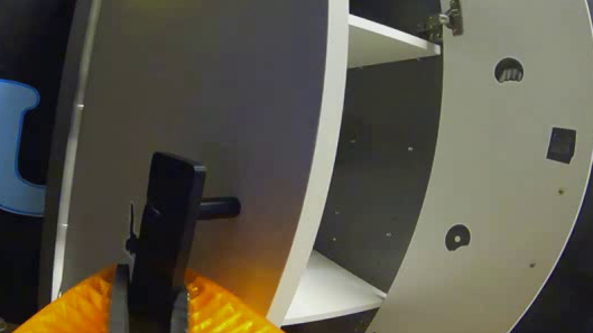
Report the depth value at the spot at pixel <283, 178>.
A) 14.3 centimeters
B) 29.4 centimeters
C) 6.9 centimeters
A
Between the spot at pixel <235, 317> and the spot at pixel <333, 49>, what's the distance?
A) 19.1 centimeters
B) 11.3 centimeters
B
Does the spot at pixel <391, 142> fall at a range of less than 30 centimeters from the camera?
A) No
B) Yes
A
